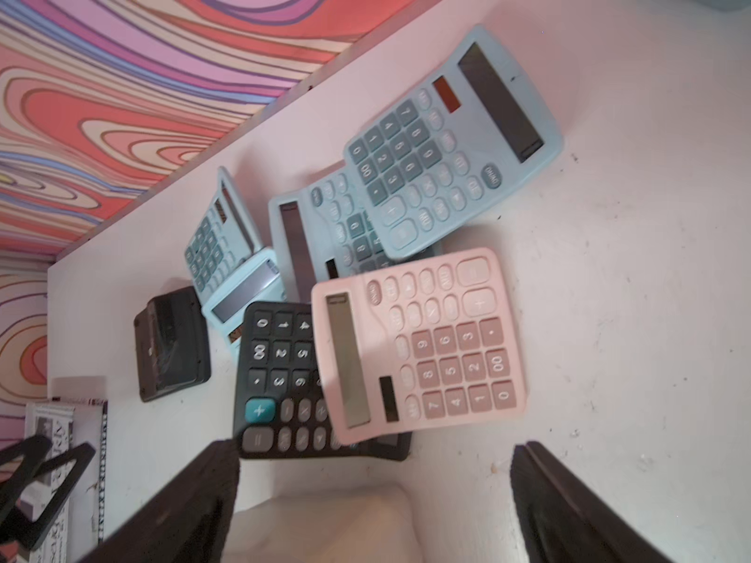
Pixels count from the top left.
[request] To help a person at the camera spot the black calculator at <281, 421>, should I tell them it's left or right of the pink calculator at <416, 345>?
[reply] left
[request] Horizontally in the camera view, the space between the pink calculator at <416, 345> and the black calculator at <281, 421> lies on which side of the black calculator at <281, 421>, left or right?
[reply] right
